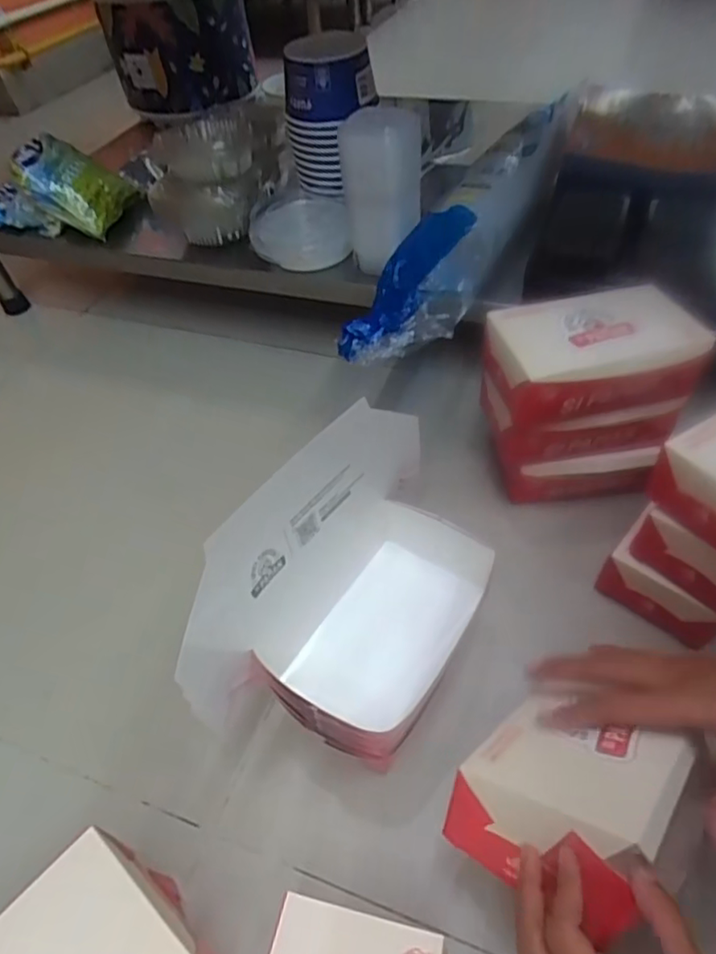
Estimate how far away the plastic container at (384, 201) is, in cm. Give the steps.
Edges: (379, 103), (379, 276)
Real span ≈ 19.9 cm
Span in pixels = 276 − 103 = 173 px
Focal length ≈ 590 px
Depth = focal length × real span ÷ span in pixels = 590 × 19.9 ÷ 173 = 67.9 cm
